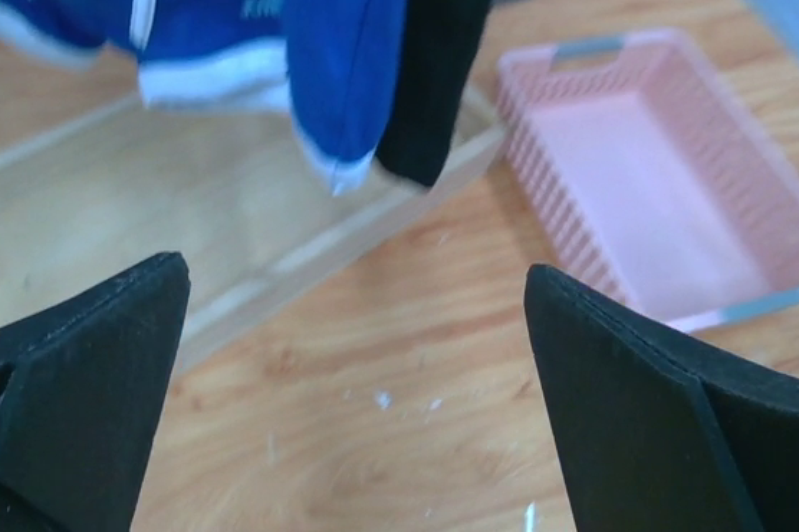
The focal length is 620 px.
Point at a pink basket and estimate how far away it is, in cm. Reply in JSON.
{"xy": [686, 222], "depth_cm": 60.5}
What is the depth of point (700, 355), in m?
0.088
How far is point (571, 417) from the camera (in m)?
0.117
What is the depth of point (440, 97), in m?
0.251
